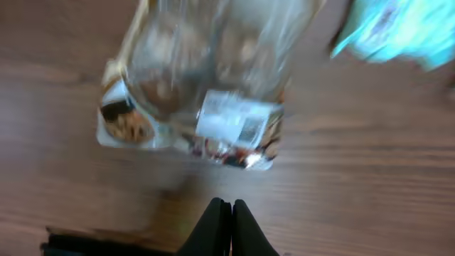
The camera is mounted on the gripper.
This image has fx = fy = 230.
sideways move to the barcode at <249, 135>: Right: 1.6 centimetres.
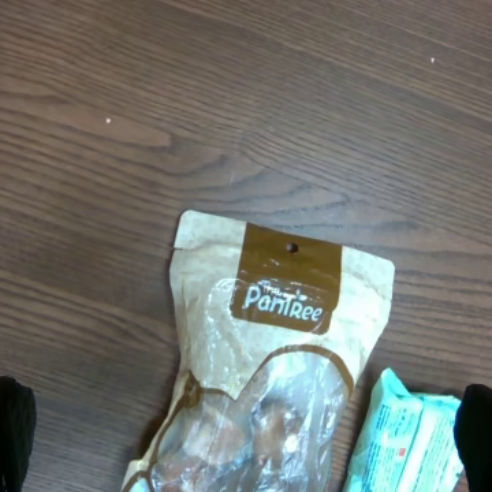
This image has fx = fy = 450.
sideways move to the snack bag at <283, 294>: Right: 2.8 centimetres.
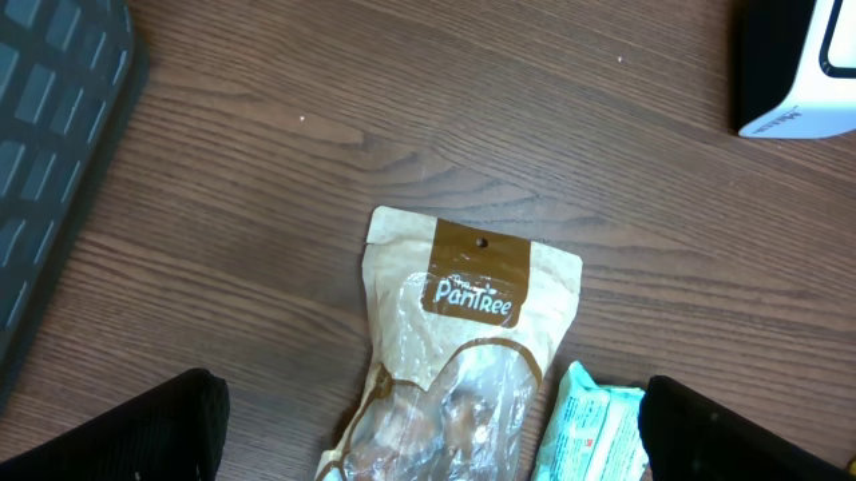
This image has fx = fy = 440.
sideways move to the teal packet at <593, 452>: Right: 11.0 centimetres.
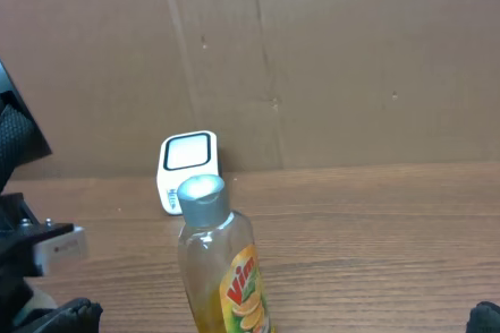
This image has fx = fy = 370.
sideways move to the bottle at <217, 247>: Left: 5.0 centimetres.
